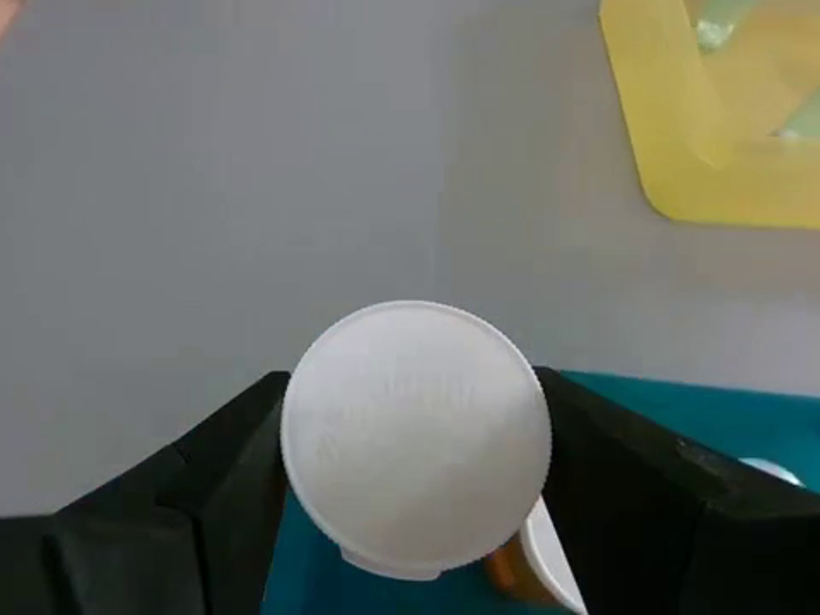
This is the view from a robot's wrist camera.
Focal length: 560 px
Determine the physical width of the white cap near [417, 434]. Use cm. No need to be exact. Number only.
4

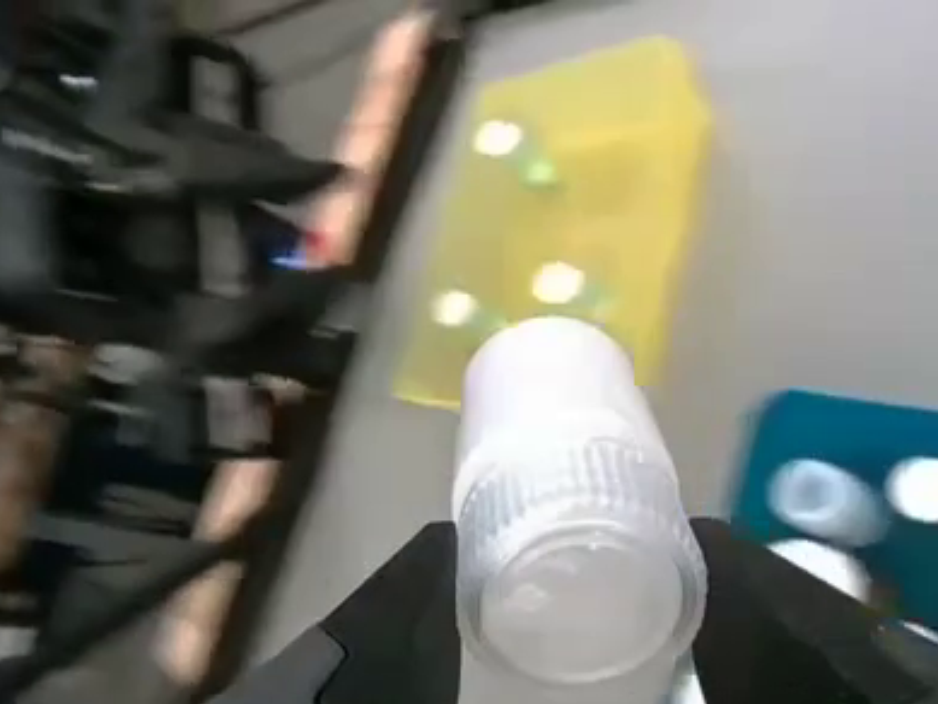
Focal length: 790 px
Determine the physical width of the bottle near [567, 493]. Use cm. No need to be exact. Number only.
3

